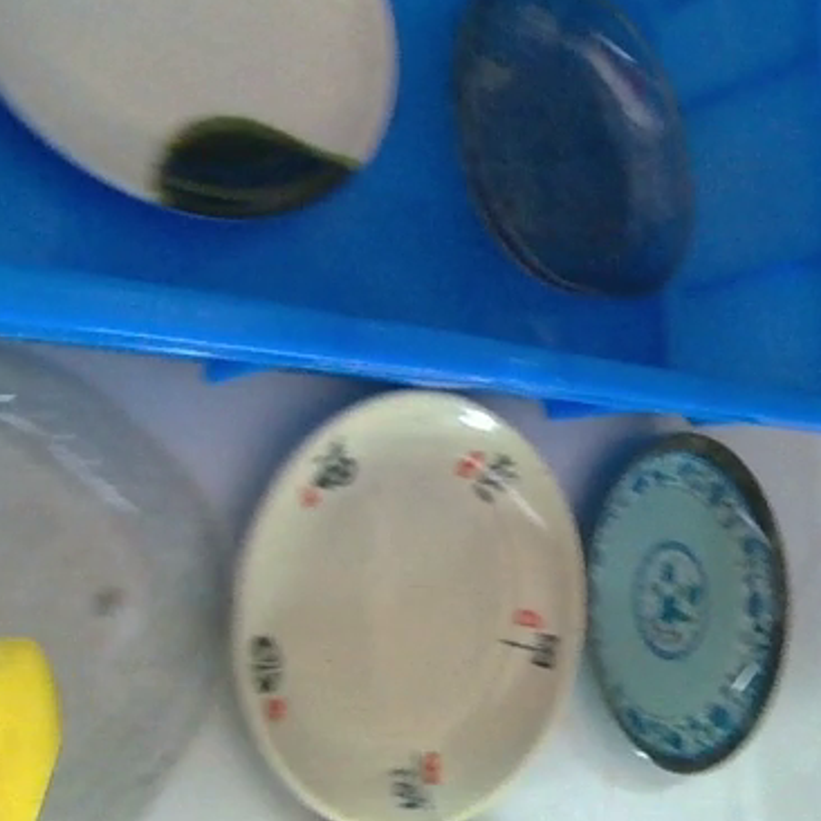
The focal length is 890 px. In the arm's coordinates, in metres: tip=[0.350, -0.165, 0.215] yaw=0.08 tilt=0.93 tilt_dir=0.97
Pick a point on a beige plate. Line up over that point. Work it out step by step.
Beige plate: pixel (155, 7)
Going straight down, the gripper lands at: (4, 608)
Offset right in the picture ≈ 0.022 m
Offset up in the picture ≈ 0.186 m
Picture right, in the arm's axes = (cos(yaw), sin(yaw)) = (cos(0.08), sin(0.08)) = (0.997, 0.080)
Picture up, in the arm's axes = (-sin(yaw), cos(yaw)) = (-0.080, 0.997)
Move = offset right * picture right + offset up * picture up = 0.022 * (0.997, 0.080) + 0.186 * (-0.080, 0.997) = (0.007, 0.187) m
New position = tip + move = (0.350, -0.165) + (0.007, 0.187) = (0.357, 0.022) m
Length of the move = sqrt(0.007^2 + 0.187^2) = 0.187 m
Lined up before the move (within 0.02 m)? 0.187 >= 0.02, so no
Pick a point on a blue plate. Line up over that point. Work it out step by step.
Blue plate: pixel (689, 602)
Going straight down, the gripper lands at: (4, 608)
Offset right in the picture ≈ 0.302 m
Offset up in the picture ≈ -0.009 m
Picture right, in the arm's axes = (cos(yaw), sin(yaw)) = (cos(0.08), sin(0.08)) = (0.997, 0.080)
Picture up, in the arm's axes = (-sin(yaw), cos(yaw)) = (-0.080, 0.997)
Move = offset right * picture right + offset up * picture up = 0.302 * (0.997, 0.080) + (-0.009) * (-0.080, 0.997) = (0.302, 0.015) m
New position = tip + move = (0.350, -0.165) + (0.302, 0.015) = (0.652, -0.150) m
Length of the move = sqrt(0.302^2 + 0.015^2) = 0.302 m
Lined up before the move (within 0.02 m)? 0.302 >= 0.02, so no
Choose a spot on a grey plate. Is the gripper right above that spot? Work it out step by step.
Grey plate: pixel (573, 131)
Going straight down, the gripper lands at: (4, 608)
Offset right in the picture ≈ 0.208 m
Offset up in the picture ≈ 0.198 m
Picture right, in the arm's axes = (cos(yaw), sin(yaw)) = (cos(0.08), sin(0.08)) = (0.997, 0.080)
Picture up, in the arm's axes = (-sin(yaw), cos(yaw)) = (-0.080, 0.997)
Move = offset right * picture right + offset up * picture up = 0.208 * (0.997, 0.080) + 0.198 * (-0.080, 0.997) = (0.192, 0.214) m
New position = tip + move = (0.350, -0.165) + (0.192, 0.214) = (0.542, 0.049) m
Length of the move = sqrt(0.192^2 + 0.214^2) = 0.288 m
Lined up (within 0.02 m)? 0.288 >= 0.02, so no
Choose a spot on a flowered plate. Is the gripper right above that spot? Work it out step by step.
Flowered plate: pixel (409, 604)
Going straight down, the gripper lands at: (4, 608)
Offset right in the picture ≈ 0.137 m
Offset up in the picture ≈ -0.004 m
Picture right, in the arm's axes = (cos(yaw), sin(yaw)) = (cos(0.08), sin(0.08)) = (0.997, 0.080)
Picture up, in the arm's axes = (-sin(yaw), cos(yaw)) = (-0.080, 0.997)
Move = offset right * picture right + offset up * picture up = 0.137 * (0.997, 0.080) + (-0.004) * (-0.080, 0.997) = (0.137, 0.007) m
New position = tip + move = (0.350, -0.165) + (0.137, 0.007) = (0.487, -0.158) m
Length of the move = sqrt(0.137^2 + 0.007^2) = 0.137 m
Lined up (within 0.02 m)? 0.137 >= 0.02, so no
